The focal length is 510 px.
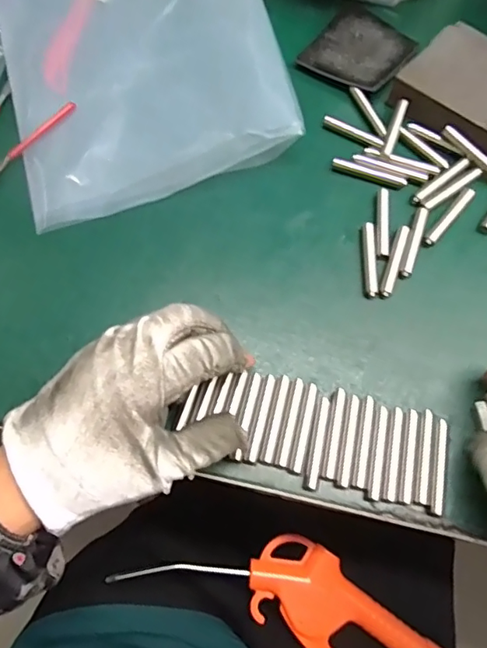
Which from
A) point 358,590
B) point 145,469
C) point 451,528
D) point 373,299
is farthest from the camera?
point 358,590

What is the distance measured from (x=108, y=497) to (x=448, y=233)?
251 mm

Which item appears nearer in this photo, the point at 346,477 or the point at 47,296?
the point at 346,477

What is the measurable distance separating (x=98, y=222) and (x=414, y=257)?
7.94 inches

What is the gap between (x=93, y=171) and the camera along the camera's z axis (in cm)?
32.7

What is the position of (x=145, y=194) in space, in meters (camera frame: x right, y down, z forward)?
(-0.065, -0.085, 0.325)

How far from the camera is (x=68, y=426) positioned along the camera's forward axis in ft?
0.762

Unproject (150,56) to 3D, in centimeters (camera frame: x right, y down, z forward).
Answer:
(-6.6, -18.9, 34.7)

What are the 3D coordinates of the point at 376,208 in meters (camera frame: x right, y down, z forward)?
(0.084, -0.074, 0.326)

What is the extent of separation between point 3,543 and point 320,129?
0.310 metres

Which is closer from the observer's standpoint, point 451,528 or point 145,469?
point 145,469

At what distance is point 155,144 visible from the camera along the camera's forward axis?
12.71 inches

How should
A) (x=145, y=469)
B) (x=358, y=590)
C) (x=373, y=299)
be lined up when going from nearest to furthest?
(x=145, y=469) < (x=373, y=299) < (x=358, y=590)

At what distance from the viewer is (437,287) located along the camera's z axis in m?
0.313

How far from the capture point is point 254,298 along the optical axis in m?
0.311

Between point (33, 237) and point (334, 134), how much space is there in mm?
214

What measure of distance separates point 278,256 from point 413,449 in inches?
5.37

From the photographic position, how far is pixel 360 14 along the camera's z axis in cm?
39.1

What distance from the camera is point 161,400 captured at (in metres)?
0.235

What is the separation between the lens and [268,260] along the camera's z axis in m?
0.320

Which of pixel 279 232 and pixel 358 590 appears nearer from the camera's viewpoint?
pixel 279 232

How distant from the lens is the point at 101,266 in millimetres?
324

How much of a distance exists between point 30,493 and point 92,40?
0.317 metres
